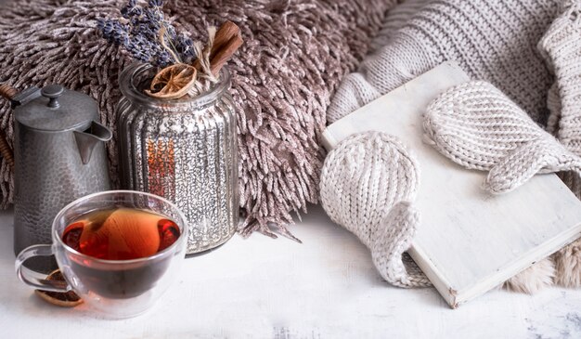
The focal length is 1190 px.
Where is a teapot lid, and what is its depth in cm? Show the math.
Pixel: (58, 110)
Endpoints: (15, 112), (96, 108)
Apparent span = √((96 − 15)² + (112 − 108)²) = 81 px
Actual span ≈ 6.4 cm
Distance from the camera = focal length × actual span ÷ apparent span = 1190 × 6.4 ÷ 81 = 94.0 cm
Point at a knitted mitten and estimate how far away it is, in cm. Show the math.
Pixel: (376, 201)
Endpoints: (352, 136), (406, 286)
Apparent span = √((406 − 352)² + (286 − 136)²) = 159 px
Actual span ≈ 13.6 cm
Distance from the camera = focal length × actual span ÷ apparent span = 1190 × 13.6 ÷ 159 = 101.8 cm
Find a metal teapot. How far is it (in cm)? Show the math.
Pixel: (53, 159)
Endpoints: (31, 267), (68, 90)
Apparent span = √((68 − 31)² + (267 − 90)²) = 181 px
Actual span ≈ 14.3 cm
Distance from the camera = focal length × actual span ÷ apparent span = 1190 × 14.3 ÷ 181 = 94.0 cm
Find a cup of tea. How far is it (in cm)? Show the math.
Pixel: (113, 250)
Endpoints: (17, 272), (186, 235)
Apparent span = √((186 − 17)² + (272 − 235)²) = 173 px
Actual span ≈ 13.4 cm
Distance from the camera = focal length × actual span ÷ apparent span = 1190 × 13.4 ÷ 173 = 92.2 cm
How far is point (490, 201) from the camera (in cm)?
101.2
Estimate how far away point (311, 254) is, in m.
1.02
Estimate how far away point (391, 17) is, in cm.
118.3
